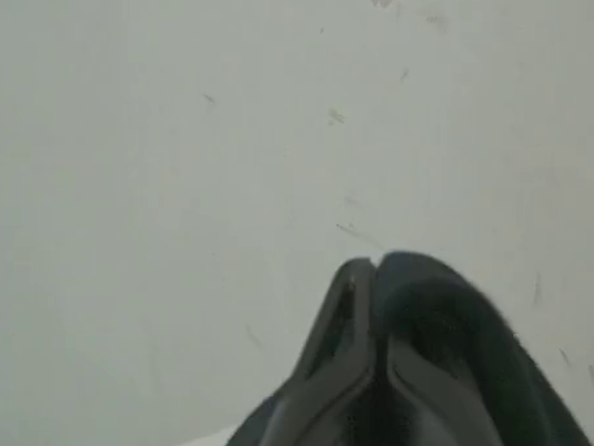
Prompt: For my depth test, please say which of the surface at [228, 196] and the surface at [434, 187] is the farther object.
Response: the surface at [228, 196]

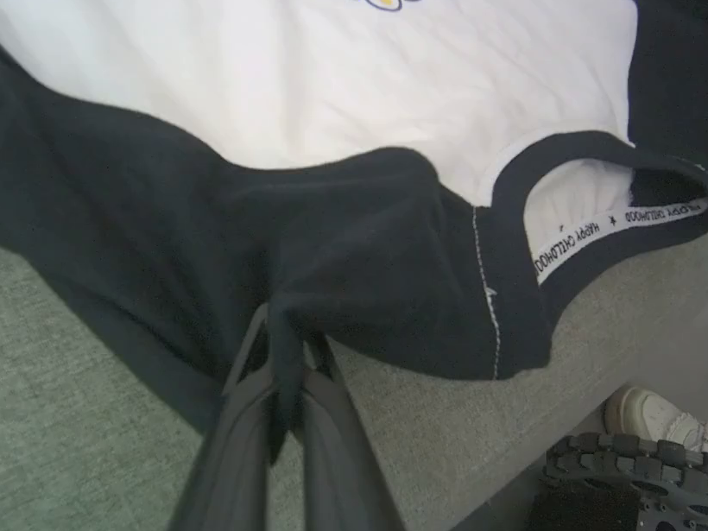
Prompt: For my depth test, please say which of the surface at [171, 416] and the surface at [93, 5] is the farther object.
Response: the surface at [93, 5]

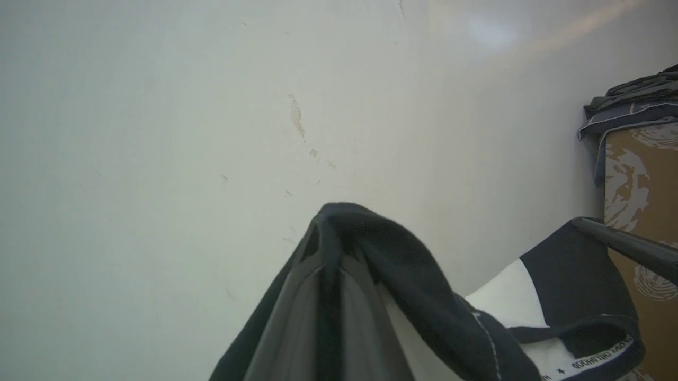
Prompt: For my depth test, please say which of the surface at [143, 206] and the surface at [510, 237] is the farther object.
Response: the surface at [510, 237]

